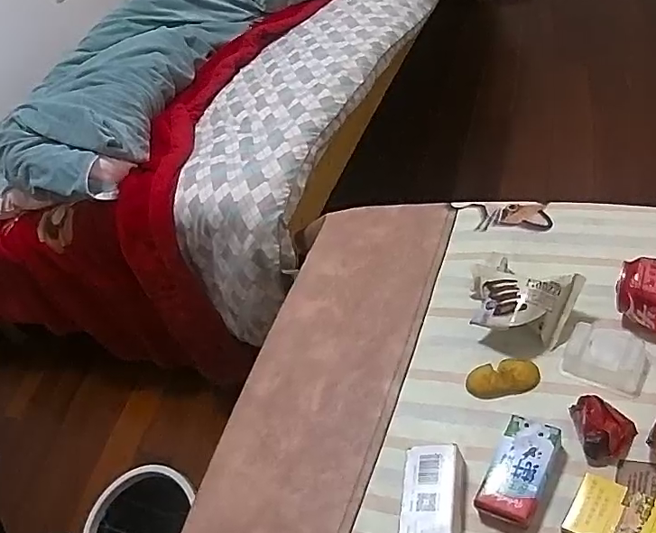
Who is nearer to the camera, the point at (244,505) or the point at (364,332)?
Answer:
The point at (244,505)
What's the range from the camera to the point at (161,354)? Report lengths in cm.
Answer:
126.0 centimeters
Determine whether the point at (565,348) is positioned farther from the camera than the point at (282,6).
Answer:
No
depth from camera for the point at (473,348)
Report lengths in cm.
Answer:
57.5 centimeters
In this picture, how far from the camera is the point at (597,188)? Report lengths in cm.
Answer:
131.4 centimeters
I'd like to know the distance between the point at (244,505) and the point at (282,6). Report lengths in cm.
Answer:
149.7 centimeters
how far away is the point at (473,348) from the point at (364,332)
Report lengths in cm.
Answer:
13.3 centimeters
